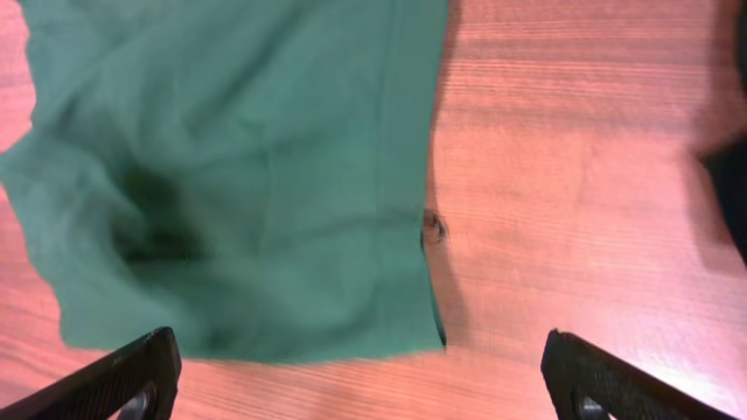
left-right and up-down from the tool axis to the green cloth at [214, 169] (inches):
6.0 left, 1.8 down
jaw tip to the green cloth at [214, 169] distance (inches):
12.6
